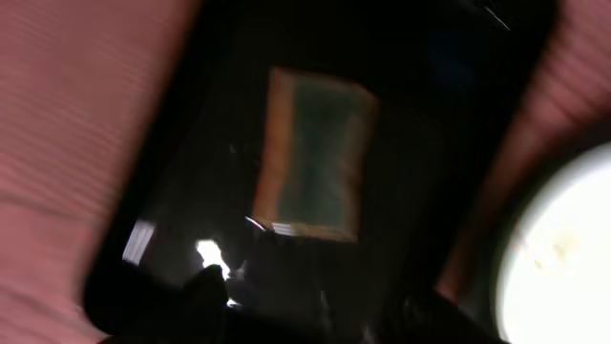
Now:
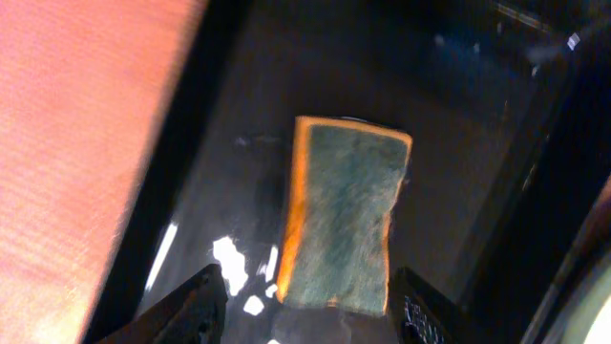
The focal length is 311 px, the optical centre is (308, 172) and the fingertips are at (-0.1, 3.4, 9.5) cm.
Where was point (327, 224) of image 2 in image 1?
[300, 161]
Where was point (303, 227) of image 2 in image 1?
[280, 164]
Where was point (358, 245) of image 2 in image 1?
[327, 179]
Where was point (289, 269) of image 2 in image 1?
[273, 200]
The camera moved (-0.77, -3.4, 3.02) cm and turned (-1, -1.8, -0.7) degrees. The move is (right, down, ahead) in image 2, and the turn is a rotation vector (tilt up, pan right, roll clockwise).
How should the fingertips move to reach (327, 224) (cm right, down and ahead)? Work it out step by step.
Match in image 1: (300, 161)
Lens distortion: small
Corrected for the turn = (300, 161) rotated by (1, 1.8, 0.7) degrees = (310, 156)
Shift in y = 156 - 224 = -68 px
Pixels from centre = 156 - 172 = -16 px
Depth = (focal length * move down - pixels from centre * move ahead) / shift = (311 * (-3.4) - (-16) * 3.02) / (-68) = (-1057.4 - (-48.32)) / (-68) = -1009.08 / (-68) = 14.8 cm
Right of the camera = (x - centre x) * depth / focal length = (327 - 308) * 14.8 / 311 = 0.9 cm
Down from the camera = (y - centre y) * depth / focal length = (224 - 172) * 14.8 / 311 = 2.5 cm
Offset = (right, down, depth) - fingertips = (0.9, 2.5, 14.8) - (-0.1, 3.4, 9.5) = (1.0, -0.9, 5.3) cm
If I closed now, would that point be between the fingertips? no
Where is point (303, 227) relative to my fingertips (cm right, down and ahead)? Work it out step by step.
Match in image 1: (280, 164)
Lens distortion: small
Corrected for the turn = (280, 164) rotated by (1, 1.8, 0.7) degrees = (290, 158)
Shift in y = 158 - 227 = -69 px
Pixels from centre = 158 - 172 = -14 px
Depth = (focal length * move down - pixels from centre * move ahead) / shift = (311 * (-3.4) - (-14) * 3.02) / (-69) = (-1057.4 - (-42.28)) / (-69) = -1015.12 / (-69) = 14.7 cm
Right of the camera = (x - centre x) * depth / focal length = (303 - 308) * 14.7 / 311 = -0.2 cm
Down from the camera = (y - centre y) * depth / focal length = (227 - 172) * 14.7 / 311 = 2.6 cm
Offset = (right, down, depth) - fingertips = (-0.2, 2.6, 14.7) - (-0.1, 3.4, 9.5) = (-0.1, -0.8, 5.2) cm
If I closed now, would that point be between the fingertips? no
